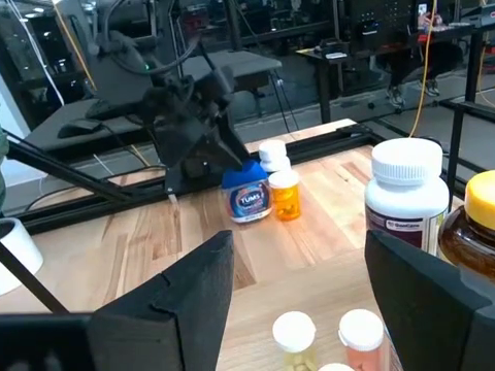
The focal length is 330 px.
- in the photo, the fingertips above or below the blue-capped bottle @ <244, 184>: below
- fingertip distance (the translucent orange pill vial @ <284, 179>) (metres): 0.372
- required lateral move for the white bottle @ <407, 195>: right
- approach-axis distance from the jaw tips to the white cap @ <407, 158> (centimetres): 13.8
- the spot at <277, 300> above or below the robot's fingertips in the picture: below
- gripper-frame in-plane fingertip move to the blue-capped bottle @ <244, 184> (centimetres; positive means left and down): [5.3, 11.0]
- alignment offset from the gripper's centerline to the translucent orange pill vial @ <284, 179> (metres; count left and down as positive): [-0.004, 0.104]
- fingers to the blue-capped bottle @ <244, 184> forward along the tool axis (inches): 13.9
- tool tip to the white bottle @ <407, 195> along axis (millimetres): 130
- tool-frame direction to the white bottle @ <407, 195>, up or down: down
